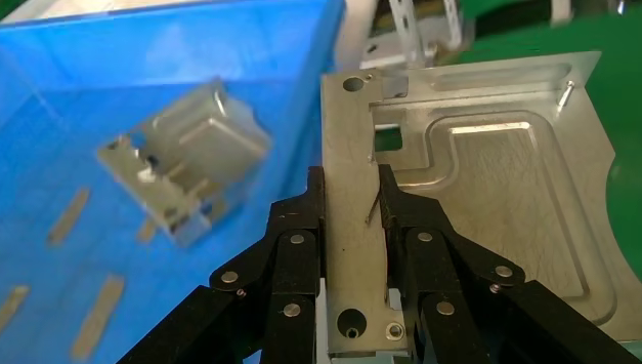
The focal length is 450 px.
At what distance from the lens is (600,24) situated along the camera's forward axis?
66.6 cm

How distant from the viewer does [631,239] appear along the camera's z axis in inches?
17.56

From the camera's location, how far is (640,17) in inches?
25.25

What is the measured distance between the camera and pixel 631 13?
0.653 m

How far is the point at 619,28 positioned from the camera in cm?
64.4

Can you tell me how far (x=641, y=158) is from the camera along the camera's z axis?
1.634 feet
